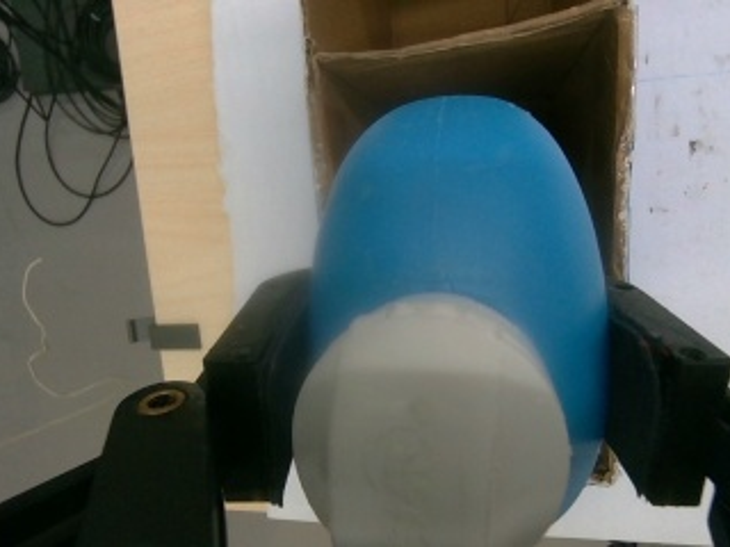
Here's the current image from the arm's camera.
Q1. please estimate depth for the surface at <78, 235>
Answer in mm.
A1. That's 1235 millimetres.

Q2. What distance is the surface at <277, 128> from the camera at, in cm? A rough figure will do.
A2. 35 centimetres or so.

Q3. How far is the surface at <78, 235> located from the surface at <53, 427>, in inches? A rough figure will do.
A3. My estimate is 21 inches.

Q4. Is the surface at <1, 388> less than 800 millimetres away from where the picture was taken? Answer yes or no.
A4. No

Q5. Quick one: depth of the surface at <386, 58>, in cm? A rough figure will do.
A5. Its depth is about 16 centimetres.

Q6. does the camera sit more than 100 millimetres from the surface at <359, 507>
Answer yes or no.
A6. No

